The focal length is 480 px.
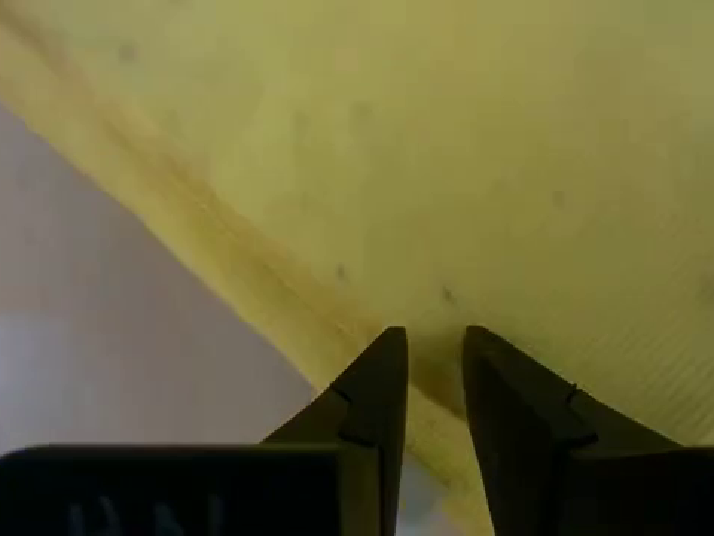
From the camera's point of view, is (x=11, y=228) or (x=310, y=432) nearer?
(x=310, y=432)

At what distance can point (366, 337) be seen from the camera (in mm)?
119

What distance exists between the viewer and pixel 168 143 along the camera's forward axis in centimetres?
13.6

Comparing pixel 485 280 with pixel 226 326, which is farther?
pixel 226 326

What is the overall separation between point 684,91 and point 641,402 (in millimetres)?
65

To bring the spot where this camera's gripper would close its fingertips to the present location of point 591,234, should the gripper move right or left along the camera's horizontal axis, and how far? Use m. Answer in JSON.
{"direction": "right", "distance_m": 0.033}

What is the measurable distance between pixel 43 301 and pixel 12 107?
0.061m

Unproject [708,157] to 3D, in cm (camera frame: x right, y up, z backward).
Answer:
(7.1, 2.2, -9.2)

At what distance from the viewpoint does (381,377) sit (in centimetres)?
8.0

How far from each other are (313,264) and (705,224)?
0.088 m

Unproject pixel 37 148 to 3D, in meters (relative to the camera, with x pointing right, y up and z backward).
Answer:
(-0.099, 0.037, -0.154)

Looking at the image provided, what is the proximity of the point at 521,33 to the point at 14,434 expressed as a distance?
197 millimetres

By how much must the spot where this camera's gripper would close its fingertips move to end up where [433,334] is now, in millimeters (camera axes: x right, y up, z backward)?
(1, 4, -4)

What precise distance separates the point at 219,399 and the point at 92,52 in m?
0.106

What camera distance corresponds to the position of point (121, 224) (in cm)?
14.5

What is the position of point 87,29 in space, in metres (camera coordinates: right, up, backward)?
(-0.078, 0.069, -0.143)

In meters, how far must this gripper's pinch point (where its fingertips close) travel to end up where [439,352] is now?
0.005

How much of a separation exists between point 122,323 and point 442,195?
10.3cm

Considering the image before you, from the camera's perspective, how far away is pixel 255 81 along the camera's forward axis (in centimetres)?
12.6

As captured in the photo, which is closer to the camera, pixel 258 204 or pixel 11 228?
pixel 258 204

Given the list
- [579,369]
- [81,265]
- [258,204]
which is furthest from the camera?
[81,265]

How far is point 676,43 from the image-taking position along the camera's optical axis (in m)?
0.094

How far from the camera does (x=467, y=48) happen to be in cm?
10.8

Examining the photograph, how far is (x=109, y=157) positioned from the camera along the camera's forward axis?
144mm

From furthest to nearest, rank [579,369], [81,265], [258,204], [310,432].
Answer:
[81,265] > [258,204] > [579,369] > [310,432]

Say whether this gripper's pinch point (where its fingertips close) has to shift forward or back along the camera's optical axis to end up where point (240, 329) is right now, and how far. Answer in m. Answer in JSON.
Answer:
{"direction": "forward", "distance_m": 0.025}

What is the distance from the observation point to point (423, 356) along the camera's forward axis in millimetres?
114
